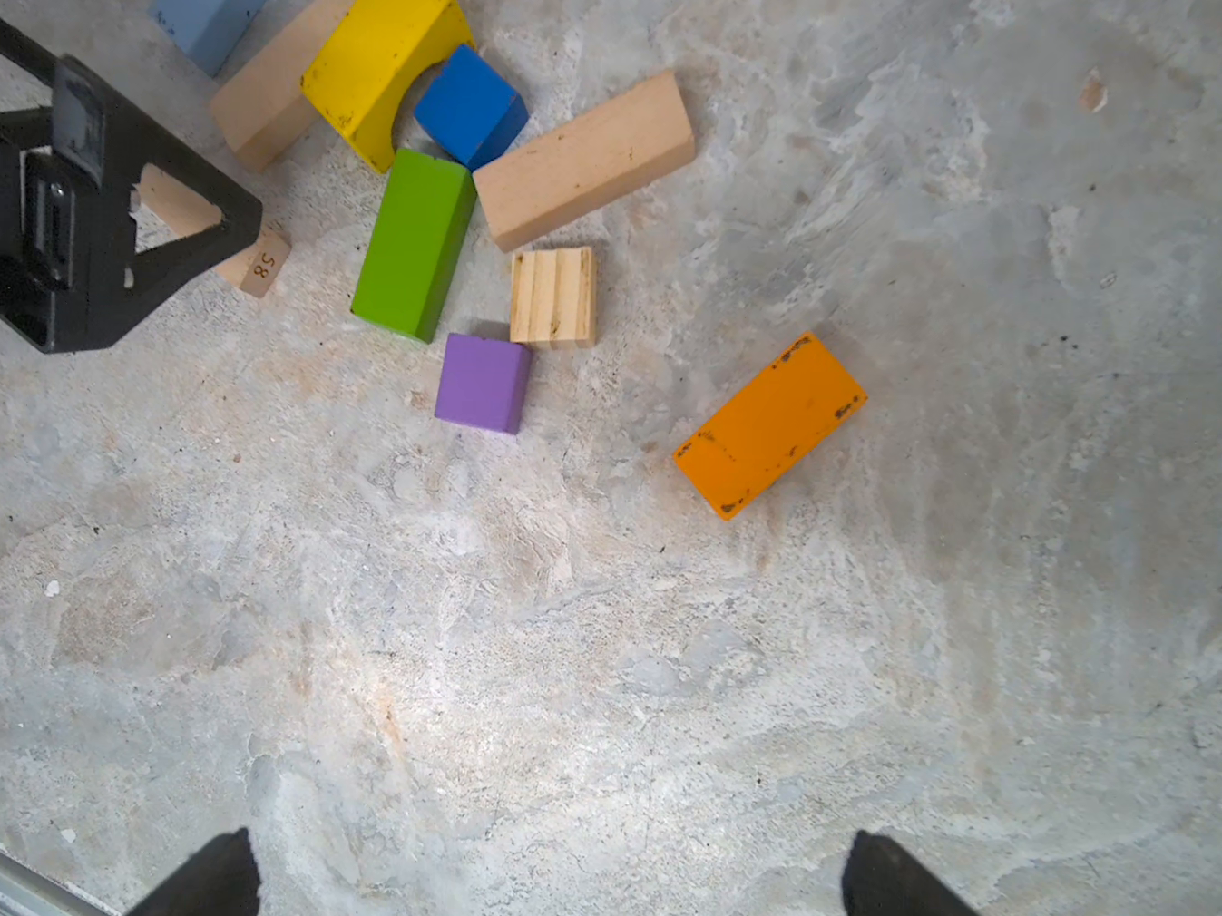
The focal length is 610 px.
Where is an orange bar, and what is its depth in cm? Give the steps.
Location: (792, 406)
Edge pixels: (738, 394), (799, 460)
Size in pixels = √((799 − 738)² + (460 − 394)²) = 90 px
True size ≈ 2.8 cm
Distance from the camera = focal length × true size ÷ size in pixels = 610 × 2.8 ÷ 90 = 19.0 cm
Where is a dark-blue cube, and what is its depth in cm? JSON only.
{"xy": [472, 112], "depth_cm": 21.9}
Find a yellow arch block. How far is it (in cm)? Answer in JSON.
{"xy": [405, 29], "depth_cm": 21.0}
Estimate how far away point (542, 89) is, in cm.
22.9
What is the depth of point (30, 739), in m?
0.30
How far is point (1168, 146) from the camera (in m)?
0.19
